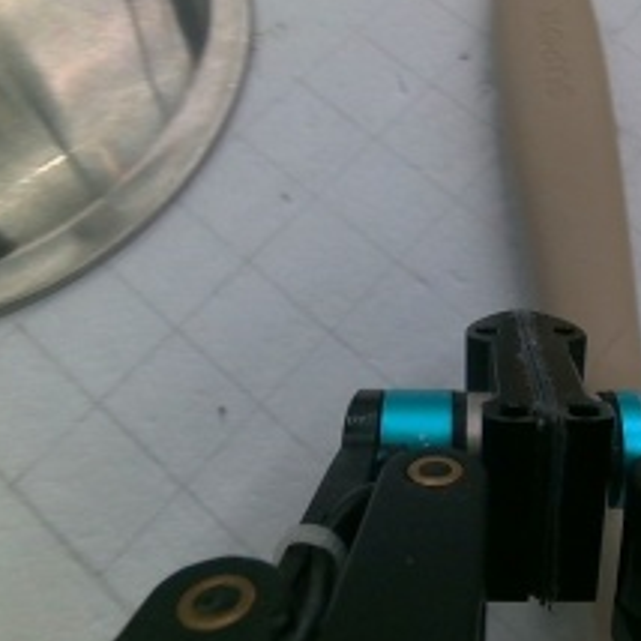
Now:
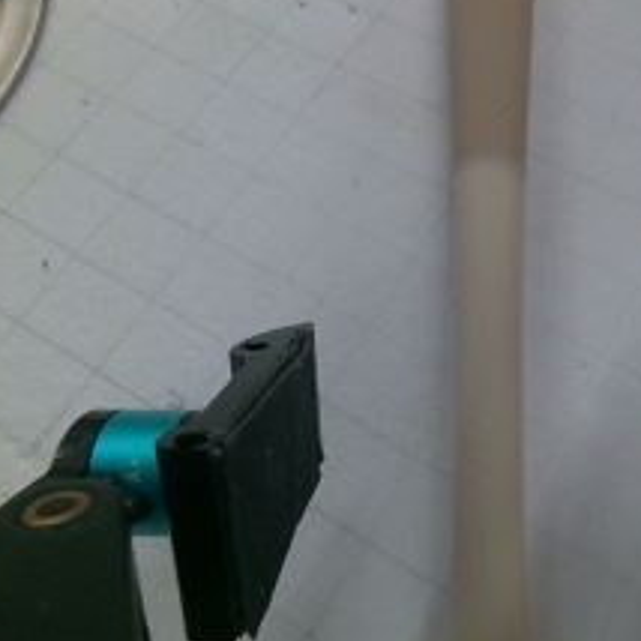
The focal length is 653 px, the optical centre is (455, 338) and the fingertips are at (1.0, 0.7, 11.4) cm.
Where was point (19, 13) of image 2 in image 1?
[220, 68]
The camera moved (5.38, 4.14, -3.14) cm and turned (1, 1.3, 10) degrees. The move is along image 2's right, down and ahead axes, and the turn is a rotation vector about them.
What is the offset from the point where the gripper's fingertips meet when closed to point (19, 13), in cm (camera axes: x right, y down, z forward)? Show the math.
Same point in image 1: (220, 68)
Lens distortion: small
With the camera's turn undone = (220, 68) rotated by (-1, -1.3, -10) degrees = (162, 125)
Shift in x = 162 − 19 = 143 px
Pixels from centre = 162 − 455 = -293 px
Depth = (focal length × move right − pixels from centre × move ahead) ÷ shift = (653 × 5.38 − (-293) × (-3.14)) ÷ 143 = (3513.14 − 920.02) ÷ 143 = 2593.12 ÷ 143 = 18.1 cm
Right of the camera = (x − centre x) × depth ÷ focal length = (19 − 455) × 18.1 ÷ 653 = -12.1 cm
Down from the camera = (y − centre y) × depth ÷ focal length = (13 − 338) × 18.1 ÷ 653 = -9.0 cm
Offset = (right, down, depth) − fingertips = (-12.1, -9.0, 18.1) − (1.0, 0.7, 11.4) = (-13.1, -9.7, 6.7) cm
Between the fingers? no
